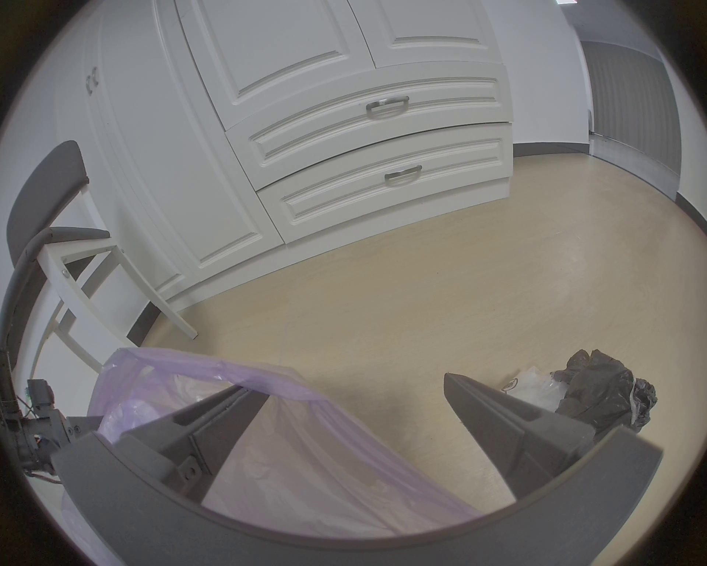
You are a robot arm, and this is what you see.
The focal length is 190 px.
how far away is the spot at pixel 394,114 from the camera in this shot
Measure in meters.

About 0.366 meters from the camera.

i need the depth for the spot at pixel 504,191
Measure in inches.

20.5 inches.

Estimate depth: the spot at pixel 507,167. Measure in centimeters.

That's 45.7 centimeters.

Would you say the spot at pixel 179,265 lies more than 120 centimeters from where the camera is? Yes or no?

no

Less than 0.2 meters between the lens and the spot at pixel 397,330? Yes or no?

no

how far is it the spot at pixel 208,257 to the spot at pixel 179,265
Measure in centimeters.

Just about 15.0 centimeters.

